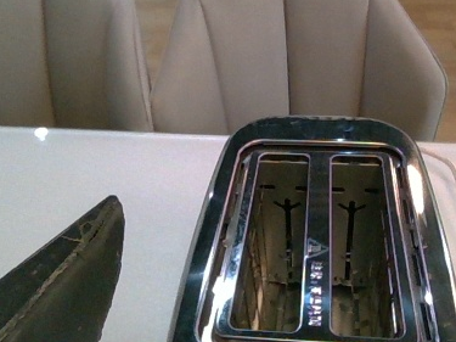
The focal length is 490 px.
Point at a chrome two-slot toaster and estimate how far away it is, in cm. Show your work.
Location: (319, 287)
Opposite edges: (190, 255), (449, 255)
Span in the image = 449 - 190 = 259 px
True span ≈ 15.2 cm
Distance from the camera = focal length * true span / span in the image = 490 * 15.2 / 259 = 28.8 cm
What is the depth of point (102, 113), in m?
0.826
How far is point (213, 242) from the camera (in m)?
0.296
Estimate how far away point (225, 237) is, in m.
0.304
